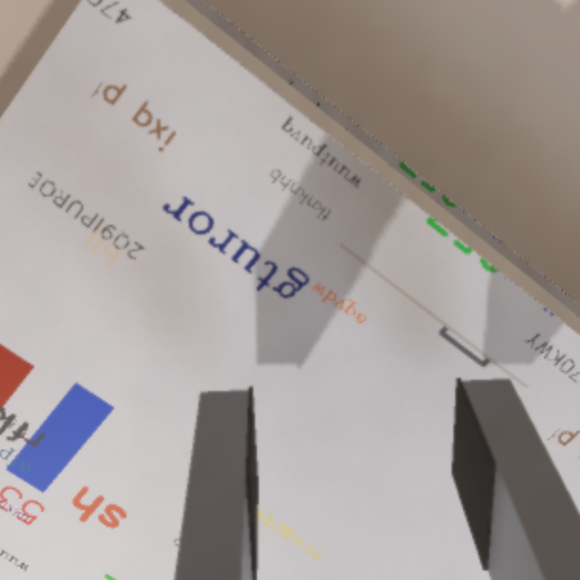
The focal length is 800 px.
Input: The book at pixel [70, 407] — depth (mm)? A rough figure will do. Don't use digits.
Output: One hundred thirty-five millimetres.
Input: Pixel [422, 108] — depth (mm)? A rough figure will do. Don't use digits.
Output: One hundred forty-nine millimetres.
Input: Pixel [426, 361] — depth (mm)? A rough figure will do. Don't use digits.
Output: One hundred thirty-one millimetres.
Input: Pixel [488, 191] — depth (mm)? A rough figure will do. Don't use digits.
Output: One hundred fifty-five millimetres.
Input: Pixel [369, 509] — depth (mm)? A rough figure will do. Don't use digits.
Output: One hundred forty-three millimetres.
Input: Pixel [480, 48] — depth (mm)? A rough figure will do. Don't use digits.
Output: One hundred forty-four millimetres.
